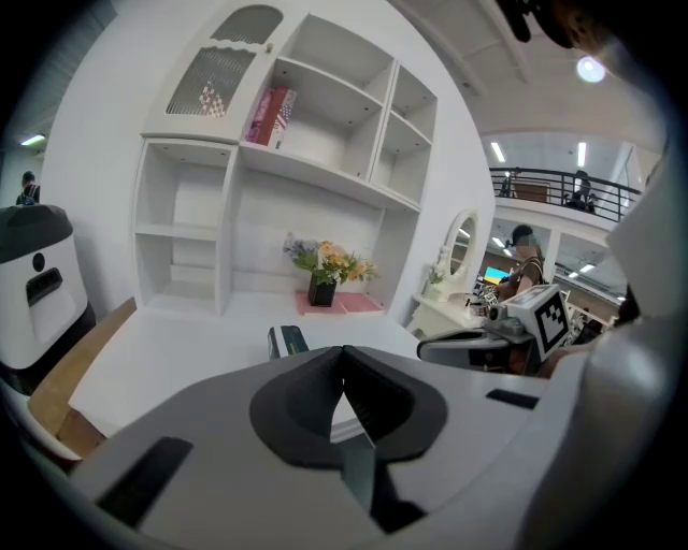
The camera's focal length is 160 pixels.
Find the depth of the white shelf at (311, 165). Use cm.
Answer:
42.3 cm
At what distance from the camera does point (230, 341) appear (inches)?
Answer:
14.6 in
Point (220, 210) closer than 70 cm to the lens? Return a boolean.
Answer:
true
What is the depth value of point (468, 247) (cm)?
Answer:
146.3 cm
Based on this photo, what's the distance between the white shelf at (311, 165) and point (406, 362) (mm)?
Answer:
515 mm
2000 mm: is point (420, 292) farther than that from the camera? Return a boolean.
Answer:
false
